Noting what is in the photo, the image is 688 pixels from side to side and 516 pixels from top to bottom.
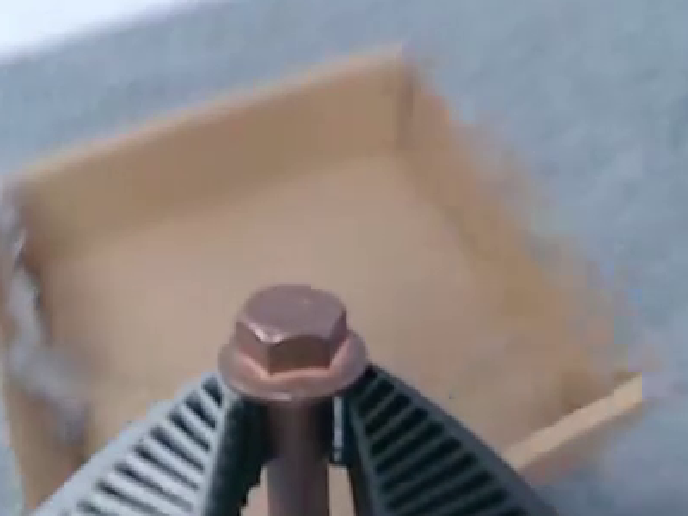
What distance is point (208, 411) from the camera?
0.359 feet

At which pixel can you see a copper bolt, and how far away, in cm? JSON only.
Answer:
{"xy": [293, 344], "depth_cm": 10.9}

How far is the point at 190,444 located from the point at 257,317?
21 millimetres

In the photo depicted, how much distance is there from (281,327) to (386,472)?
0.083 feet

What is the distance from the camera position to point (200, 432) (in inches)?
4.07

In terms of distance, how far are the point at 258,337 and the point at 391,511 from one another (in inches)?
1.24

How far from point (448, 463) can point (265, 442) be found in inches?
1.25

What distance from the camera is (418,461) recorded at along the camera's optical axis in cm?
9.7

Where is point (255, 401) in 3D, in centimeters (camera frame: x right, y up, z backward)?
(-1.3, -2.0, -11.1)

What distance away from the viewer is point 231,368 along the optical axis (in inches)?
4.46

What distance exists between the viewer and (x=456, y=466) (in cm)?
9.7

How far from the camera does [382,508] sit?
0.298 ft

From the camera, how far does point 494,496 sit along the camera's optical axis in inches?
3.57

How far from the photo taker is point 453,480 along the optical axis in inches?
3.67

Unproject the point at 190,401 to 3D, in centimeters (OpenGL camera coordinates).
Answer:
(-2.2, -2.0, -11.1)
